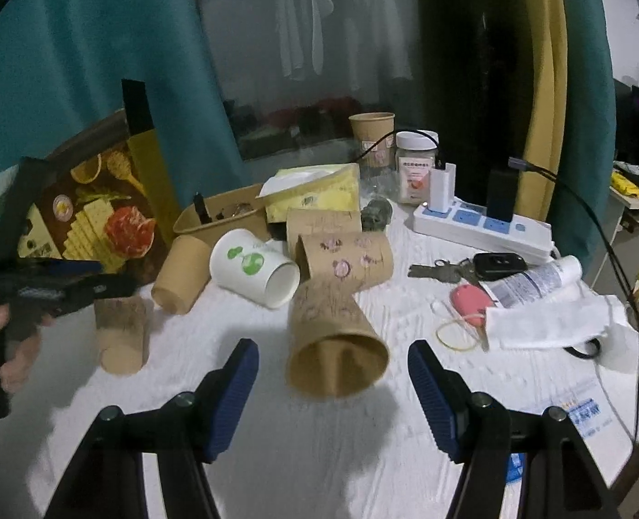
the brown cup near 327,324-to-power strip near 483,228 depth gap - 12.7 centimetres.
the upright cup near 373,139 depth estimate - 41.2 centimetres.
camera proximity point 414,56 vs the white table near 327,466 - The white table near 327,466.
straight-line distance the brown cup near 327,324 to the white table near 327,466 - 10.7 centimetres.
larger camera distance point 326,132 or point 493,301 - Point 326,132.
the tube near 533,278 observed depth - 23.5 centimetres.
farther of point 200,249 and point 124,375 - Point 200,249.
